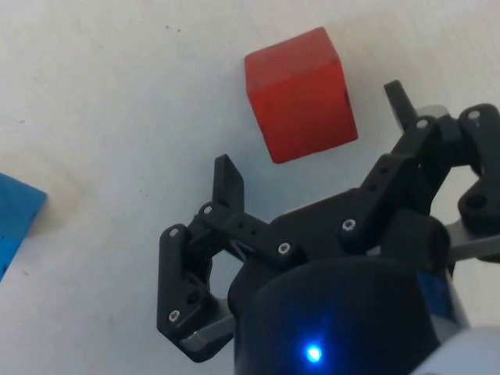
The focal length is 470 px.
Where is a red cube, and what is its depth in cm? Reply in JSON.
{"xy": [301, 93], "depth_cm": 23.7}
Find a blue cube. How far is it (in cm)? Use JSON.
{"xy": [16, 216], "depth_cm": 30.5}
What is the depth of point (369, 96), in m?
0.30
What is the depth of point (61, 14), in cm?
26.3
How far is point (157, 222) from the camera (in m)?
0.35
